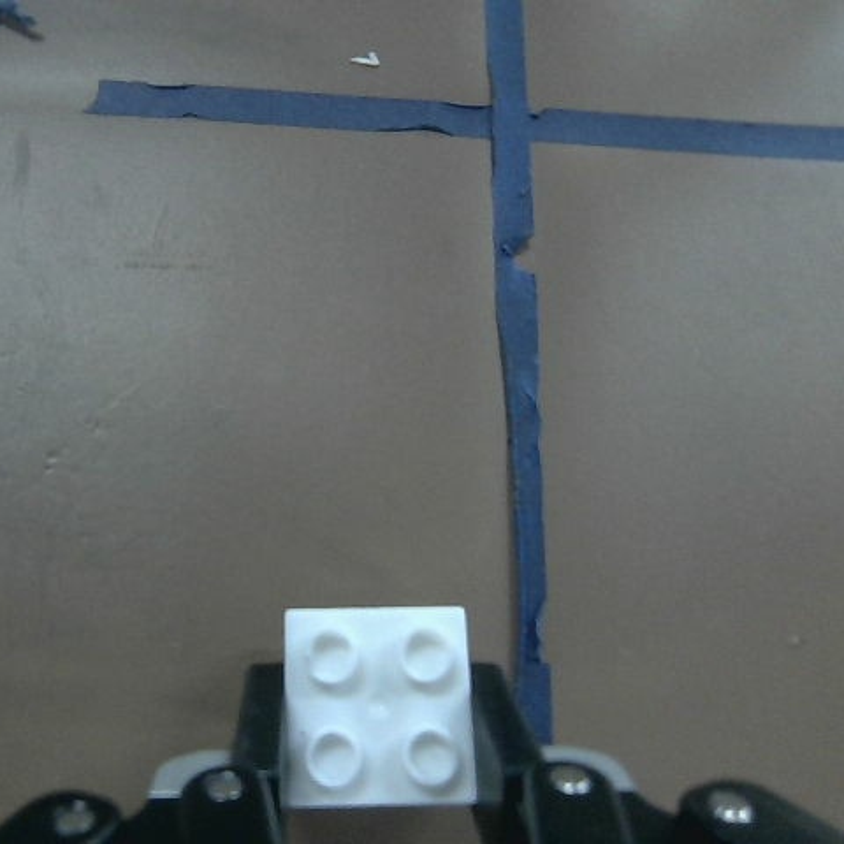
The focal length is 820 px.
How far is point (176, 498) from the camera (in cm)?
17.7
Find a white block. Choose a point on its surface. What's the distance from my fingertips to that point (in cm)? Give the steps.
Where the fingertips would meet: at (373, 716), depth ≈ 16.0 cm
White block: at (377, 677), depth ≈ 13.6 cm
Forward = object depth - fingertip depth = 13.6 - 16.0 = -2.4 cm
Right of the fingertips ≈ -0.1 cm
Down from the fingertips ≈ -1.5 cm
Distance = √(forward² + right² + down²) = √((-2.4)² + (-0.1)² + (-1.5)²) = 2.8 cm
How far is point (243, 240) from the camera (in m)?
0.195
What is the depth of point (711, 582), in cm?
17.7
